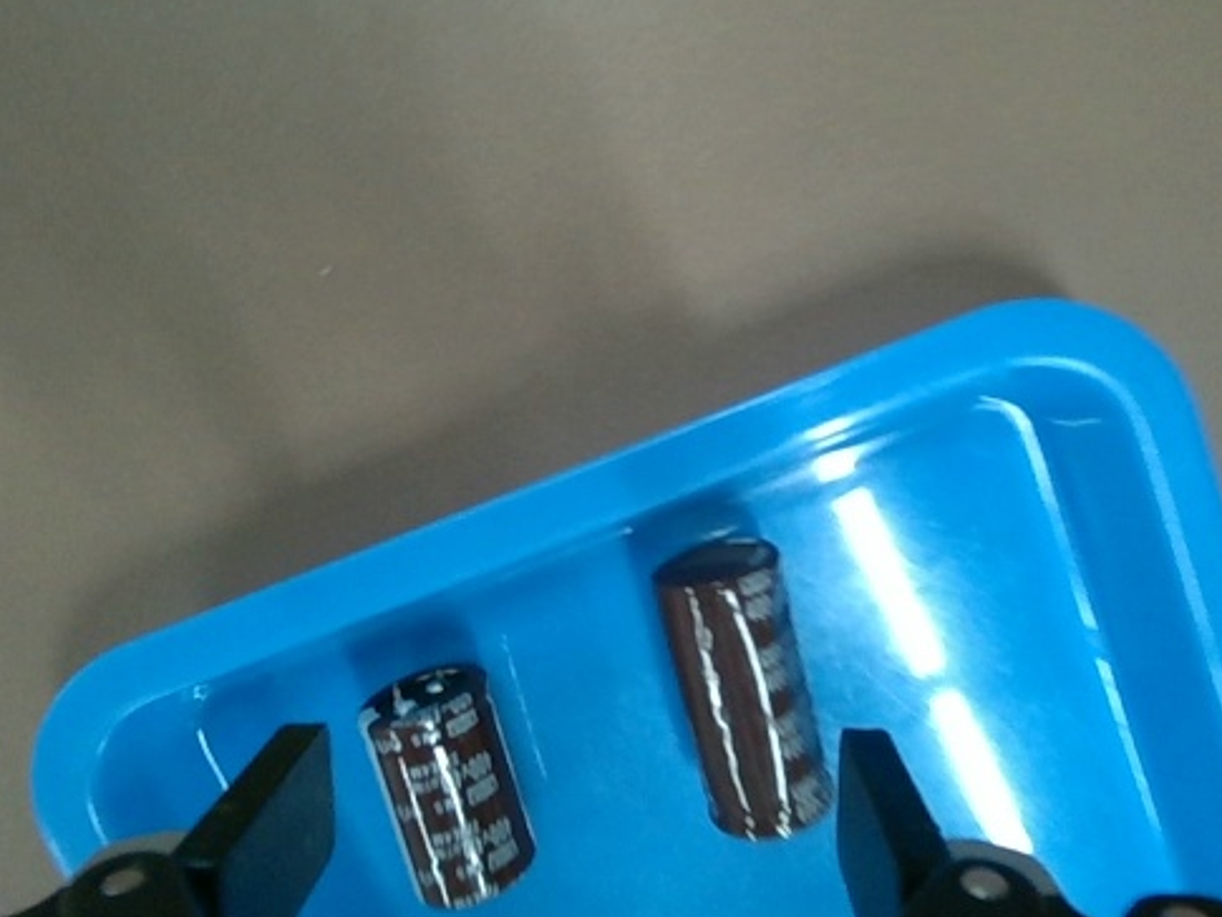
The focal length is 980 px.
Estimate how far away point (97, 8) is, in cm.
21.1
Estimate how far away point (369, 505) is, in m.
0.231
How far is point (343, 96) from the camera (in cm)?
21.6
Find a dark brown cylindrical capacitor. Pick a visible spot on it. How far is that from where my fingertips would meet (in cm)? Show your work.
Where the fingertips would meet: at (584, 790), depth ≈ 16.4 cm
Dark brown cylindrical capacitor: at (432, 731), depth ≈ 20.7 cm
Ahead = object depth - fingertip depth = 20.7 - 16.4 = 4.3 cm
Right of the fingertips ≈ -3.5 cm
Down from the fingertips ≈ 0.4 cm
Total distance = √(ahead² + right² + down²) = √(4.3² + (-3.5)² + 0.4²) = 5.6 cm
